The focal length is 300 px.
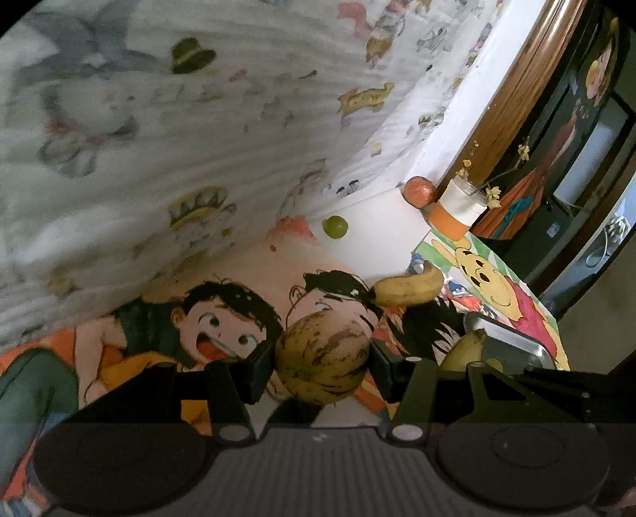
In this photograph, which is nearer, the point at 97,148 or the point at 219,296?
the point at 97,148

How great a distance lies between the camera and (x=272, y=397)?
0.176m

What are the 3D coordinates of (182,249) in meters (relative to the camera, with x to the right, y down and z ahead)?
(-0.075, -0.014, 0.148)

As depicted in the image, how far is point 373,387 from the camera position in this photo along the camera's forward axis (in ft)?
0.684

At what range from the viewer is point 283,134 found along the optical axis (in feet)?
0.493

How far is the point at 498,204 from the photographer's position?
1.258 feet

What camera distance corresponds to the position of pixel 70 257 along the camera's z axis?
3.43 inches

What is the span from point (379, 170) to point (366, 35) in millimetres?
210

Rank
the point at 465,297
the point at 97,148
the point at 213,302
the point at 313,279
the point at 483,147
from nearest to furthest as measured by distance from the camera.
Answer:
1. the point at 97,148
2. the point at 213,302
3. the point at 313,279
4. the point at 465,297
5. the point at 483,147

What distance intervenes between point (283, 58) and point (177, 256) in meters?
0.115

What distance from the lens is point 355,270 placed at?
0.316 metres

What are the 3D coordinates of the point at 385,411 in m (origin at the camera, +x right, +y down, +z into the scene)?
(0.047, 0.099, 0.198)

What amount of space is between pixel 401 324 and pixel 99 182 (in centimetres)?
27.1

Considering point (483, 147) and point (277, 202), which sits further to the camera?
point (483, 147)

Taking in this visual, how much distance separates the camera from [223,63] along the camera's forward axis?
87 mm

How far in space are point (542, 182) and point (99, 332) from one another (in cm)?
137.1

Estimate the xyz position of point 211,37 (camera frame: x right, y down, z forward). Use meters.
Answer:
(-0.039, -0.085, 0.074)

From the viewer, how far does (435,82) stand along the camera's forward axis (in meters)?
0.279

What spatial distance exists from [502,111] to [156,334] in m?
0.649

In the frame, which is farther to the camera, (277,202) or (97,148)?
(277,202)

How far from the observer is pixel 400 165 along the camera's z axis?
0.497 meters

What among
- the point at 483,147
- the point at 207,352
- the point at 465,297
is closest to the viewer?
the point at 207,352

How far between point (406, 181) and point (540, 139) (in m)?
0.542
